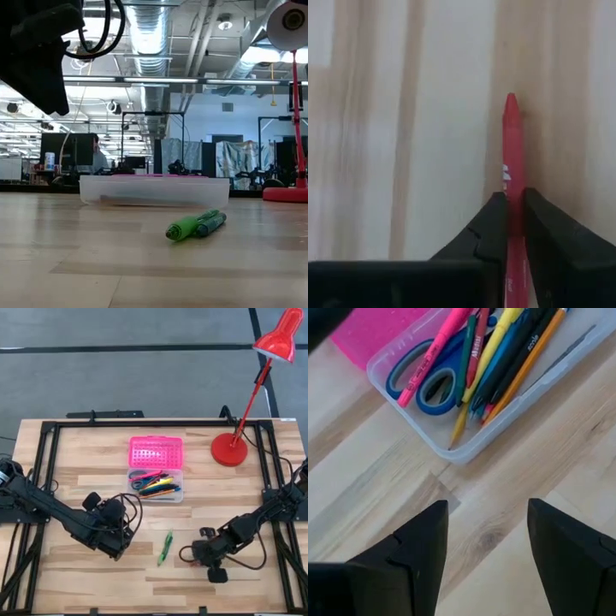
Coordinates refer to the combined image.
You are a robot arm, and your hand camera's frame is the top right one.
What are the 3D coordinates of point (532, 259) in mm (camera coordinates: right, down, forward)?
(22, 33, 85)

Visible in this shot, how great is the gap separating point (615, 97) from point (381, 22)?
0.091m

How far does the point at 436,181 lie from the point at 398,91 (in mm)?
38

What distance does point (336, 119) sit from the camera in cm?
11.9

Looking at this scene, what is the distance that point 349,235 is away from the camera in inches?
4.64

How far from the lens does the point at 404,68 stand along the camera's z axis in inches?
4.26

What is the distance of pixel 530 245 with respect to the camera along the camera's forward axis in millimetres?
88

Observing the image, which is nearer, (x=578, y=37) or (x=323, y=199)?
(x=578, y=37)

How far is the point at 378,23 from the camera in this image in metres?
0.112

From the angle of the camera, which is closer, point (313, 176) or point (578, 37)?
point (578, 37)

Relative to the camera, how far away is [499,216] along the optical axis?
82 mm

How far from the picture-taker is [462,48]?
10.0 centimetres

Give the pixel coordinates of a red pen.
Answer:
(508,145)

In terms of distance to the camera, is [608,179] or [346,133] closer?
[608,179]

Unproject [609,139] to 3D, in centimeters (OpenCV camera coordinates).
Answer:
(4.7, -0.4, 8.4)

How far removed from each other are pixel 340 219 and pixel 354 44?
0.234 feet

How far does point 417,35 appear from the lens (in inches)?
4.18

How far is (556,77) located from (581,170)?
3.2 cm
